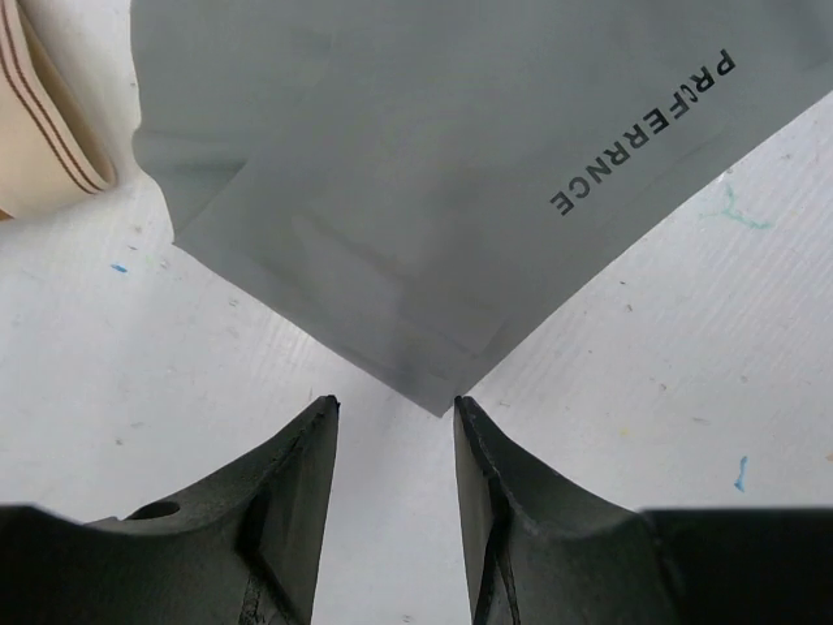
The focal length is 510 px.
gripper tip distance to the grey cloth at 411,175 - 8.7 cm
